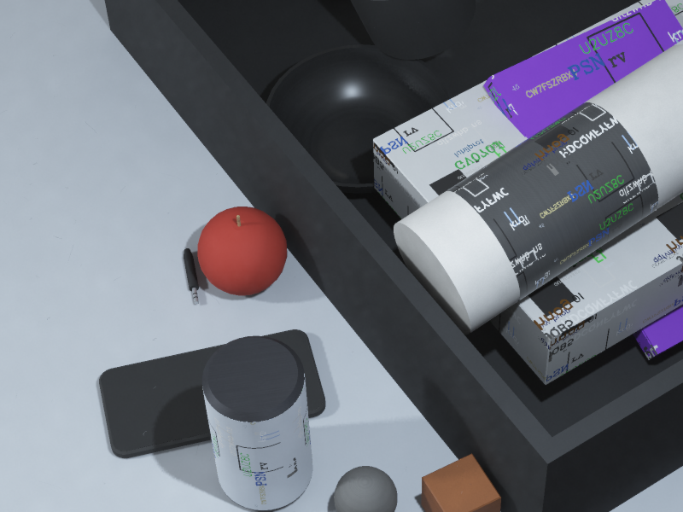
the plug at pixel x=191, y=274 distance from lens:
1.33 m.
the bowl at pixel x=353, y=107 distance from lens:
1.43 m.
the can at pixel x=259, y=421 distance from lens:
1.12 m.
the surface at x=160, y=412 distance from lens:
1.26 m.
